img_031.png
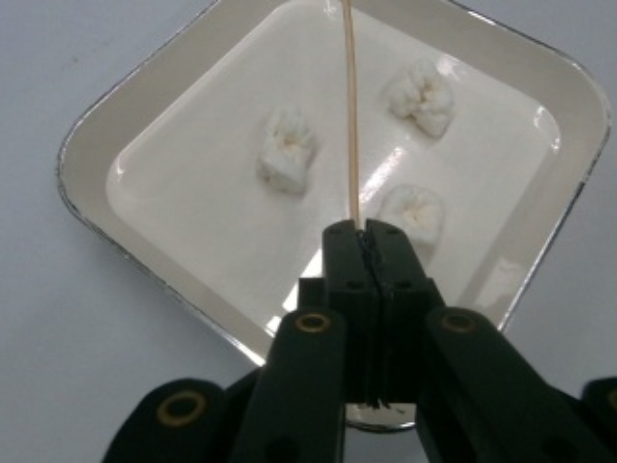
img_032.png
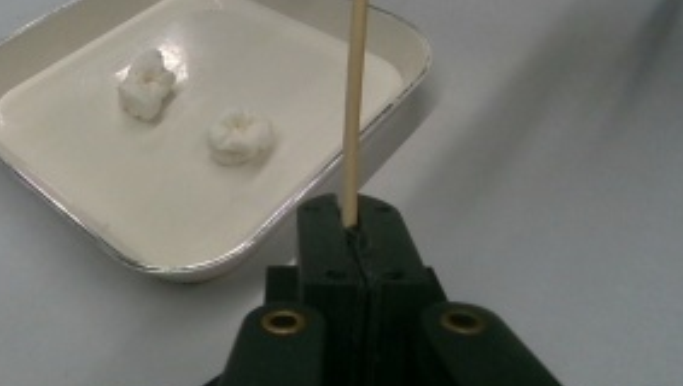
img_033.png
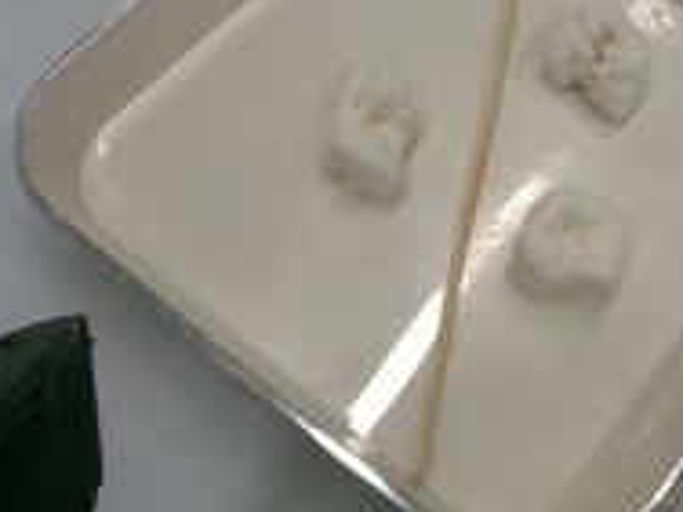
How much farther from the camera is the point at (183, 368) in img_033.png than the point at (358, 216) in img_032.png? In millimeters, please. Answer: 65 mm
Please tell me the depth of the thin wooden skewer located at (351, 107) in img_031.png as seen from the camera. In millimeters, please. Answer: about 165 mm
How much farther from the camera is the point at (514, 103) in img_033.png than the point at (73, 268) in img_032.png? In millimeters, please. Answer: 26 mm
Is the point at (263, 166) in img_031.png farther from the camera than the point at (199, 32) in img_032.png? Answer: no
